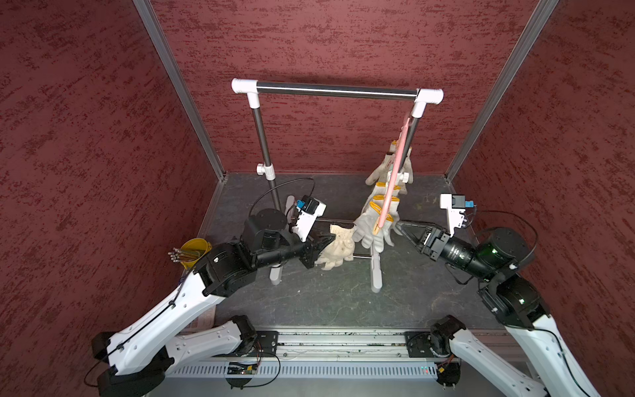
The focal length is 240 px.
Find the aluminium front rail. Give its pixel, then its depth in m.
(329, 344), 0.766 m
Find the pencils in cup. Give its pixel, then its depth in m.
(177, 255), 0.754 m
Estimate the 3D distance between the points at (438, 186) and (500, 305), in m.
0.842
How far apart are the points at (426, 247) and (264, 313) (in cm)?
60.5
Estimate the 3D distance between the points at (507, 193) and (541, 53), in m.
0.456
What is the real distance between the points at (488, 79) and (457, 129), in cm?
21.7
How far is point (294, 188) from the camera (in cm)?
117.4
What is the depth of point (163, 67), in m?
0.829
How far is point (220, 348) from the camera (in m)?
0.589
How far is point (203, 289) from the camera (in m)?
0.399
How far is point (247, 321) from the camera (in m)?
0.688
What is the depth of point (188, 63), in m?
0.852
